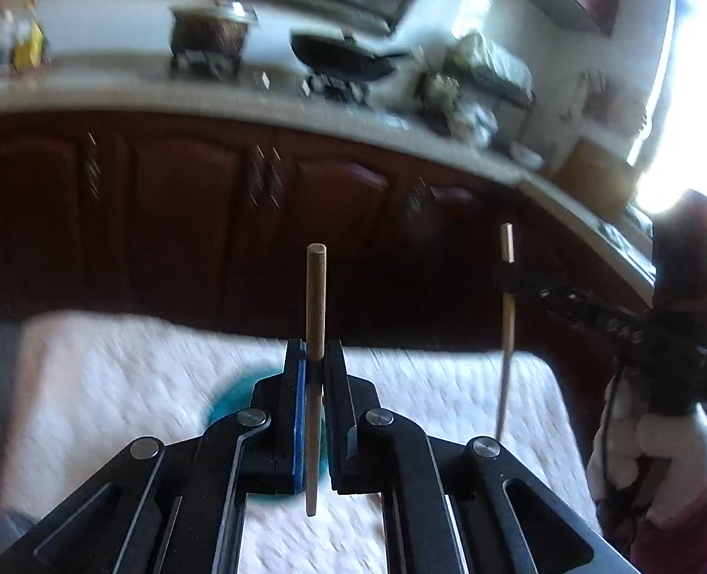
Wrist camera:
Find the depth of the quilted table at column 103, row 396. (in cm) approx. 31.3 cm
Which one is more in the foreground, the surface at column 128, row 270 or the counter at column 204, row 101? the counter at column 204, row 101
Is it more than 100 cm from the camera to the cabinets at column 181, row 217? no
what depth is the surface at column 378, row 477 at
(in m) approx. 0.075 m
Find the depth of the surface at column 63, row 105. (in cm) approx. 44.6 cm
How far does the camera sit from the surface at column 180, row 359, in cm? approx. 37.8 cm
